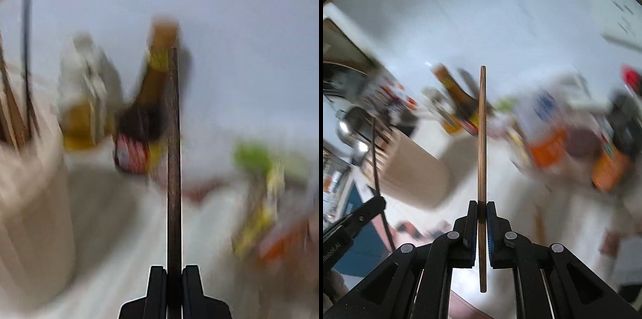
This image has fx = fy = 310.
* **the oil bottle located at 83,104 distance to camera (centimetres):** 42.3
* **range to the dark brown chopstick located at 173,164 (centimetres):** 13.7
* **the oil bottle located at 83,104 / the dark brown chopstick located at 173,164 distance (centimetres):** 31.9
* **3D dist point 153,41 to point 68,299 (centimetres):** 31.8
